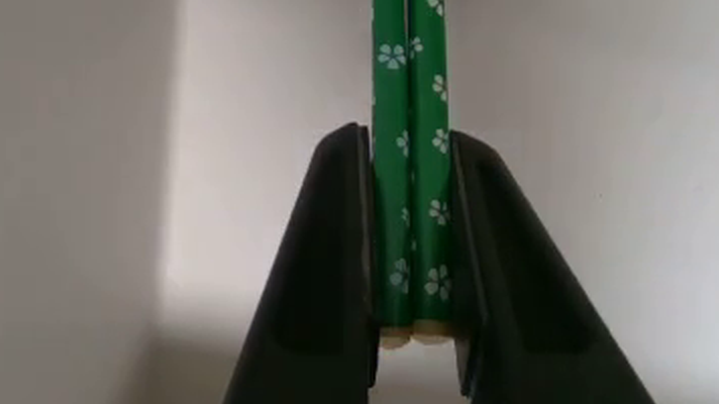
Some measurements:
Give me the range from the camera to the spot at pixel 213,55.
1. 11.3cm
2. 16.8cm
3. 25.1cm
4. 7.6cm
3
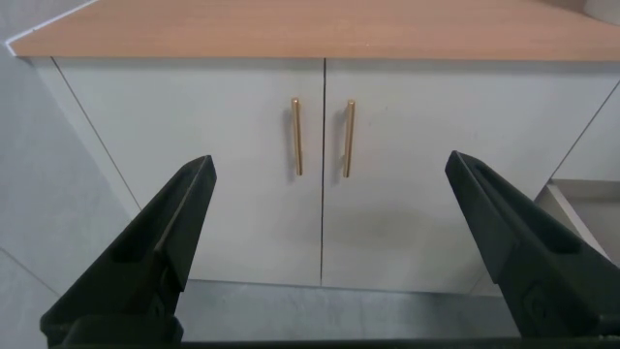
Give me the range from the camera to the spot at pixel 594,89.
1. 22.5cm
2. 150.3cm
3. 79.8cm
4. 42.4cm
4
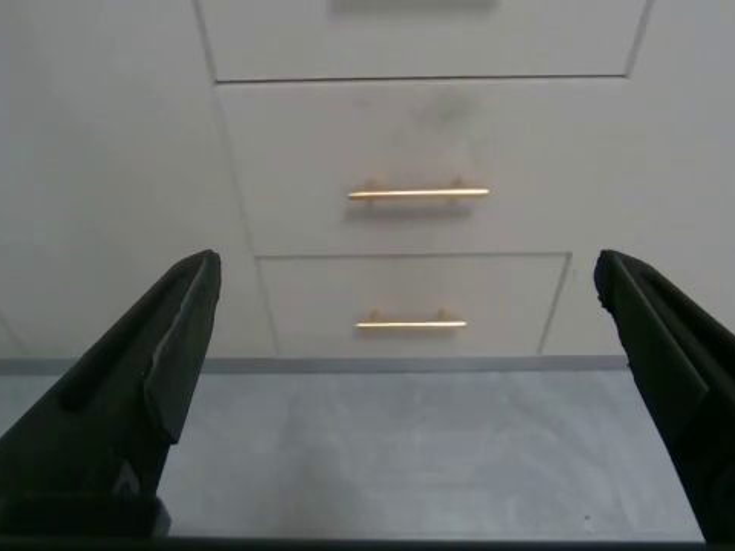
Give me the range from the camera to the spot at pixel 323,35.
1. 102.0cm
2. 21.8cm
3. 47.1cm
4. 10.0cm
3
